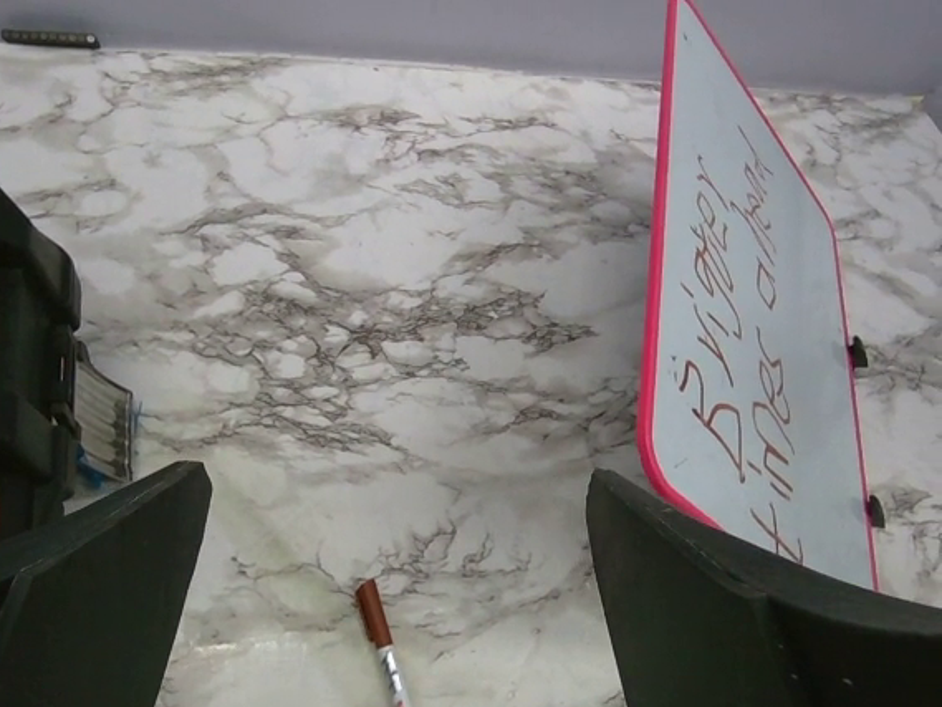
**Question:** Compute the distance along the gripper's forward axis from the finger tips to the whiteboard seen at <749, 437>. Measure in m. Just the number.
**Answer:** 0.139

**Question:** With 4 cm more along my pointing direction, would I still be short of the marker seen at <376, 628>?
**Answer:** Yes

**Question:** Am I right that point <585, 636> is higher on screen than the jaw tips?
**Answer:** No

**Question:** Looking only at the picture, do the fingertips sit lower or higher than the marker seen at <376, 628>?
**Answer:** Higher

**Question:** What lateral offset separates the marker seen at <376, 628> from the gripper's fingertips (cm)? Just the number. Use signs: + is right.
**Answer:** -1.8

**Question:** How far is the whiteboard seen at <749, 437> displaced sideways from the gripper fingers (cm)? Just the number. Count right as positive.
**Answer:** 19.5

